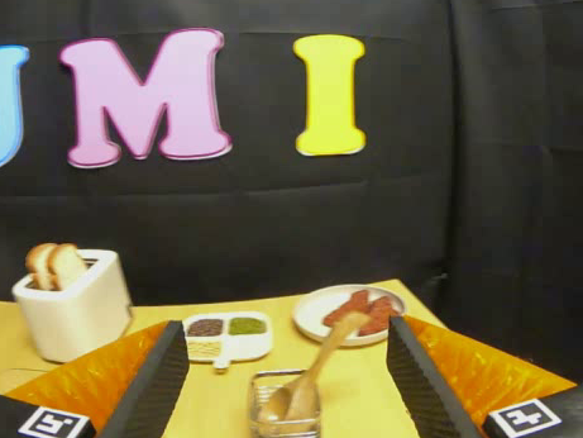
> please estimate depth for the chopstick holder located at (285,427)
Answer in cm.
38.4 centimetres.
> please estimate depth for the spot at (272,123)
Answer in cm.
89.4 centimetres.
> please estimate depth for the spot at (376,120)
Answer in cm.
97.1 centimetres.
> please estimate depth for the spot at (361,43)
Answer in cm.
91.0 centimetres.
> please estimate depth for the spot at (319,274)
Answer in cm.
103.1 centimetres.
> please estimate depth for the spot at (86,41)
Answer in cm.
71.1 centimetres.
